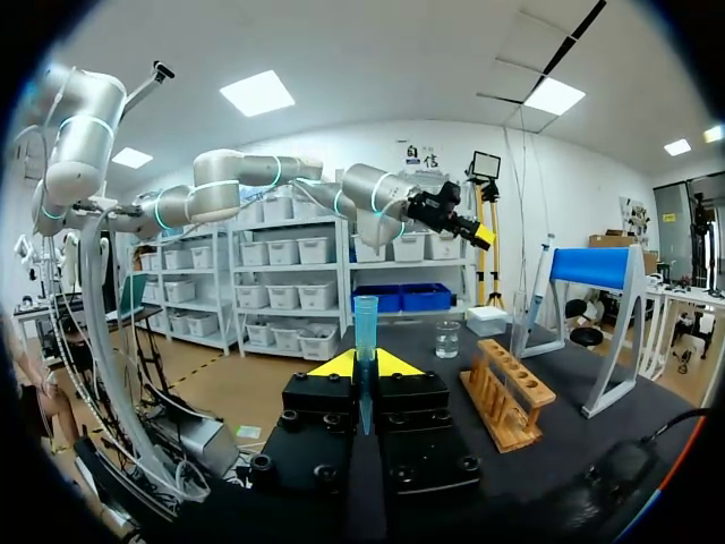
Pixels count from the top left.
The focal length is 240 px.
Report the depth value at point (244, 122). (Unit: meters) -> Roughly 2.20 meters from the viewpoint.
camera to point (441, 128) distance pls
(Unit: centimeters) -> Close to 243 centimeters.
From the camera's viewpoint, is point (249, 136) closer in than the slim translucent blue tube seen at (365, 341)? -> no
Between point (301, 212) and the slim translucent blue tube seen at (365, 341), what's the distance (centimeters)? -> Roughly 212 centimeters.
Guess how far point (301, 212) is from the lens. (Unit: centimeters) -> Point (301, 212) sits about 210 centimeters away.
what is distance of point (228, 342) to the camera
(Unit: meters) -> About 2.24 meters.
